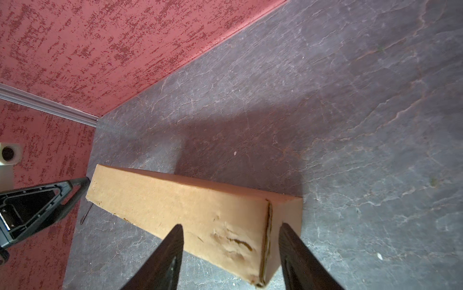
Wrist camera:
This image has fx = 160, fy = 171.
**how far ahead along the gripper direction is the box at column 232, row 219
I need it in mm. Number only.**
20

**What's the lateral misalignment of the box relative to the jaws? I need it in mm. Number only. Count right as positive.**
4

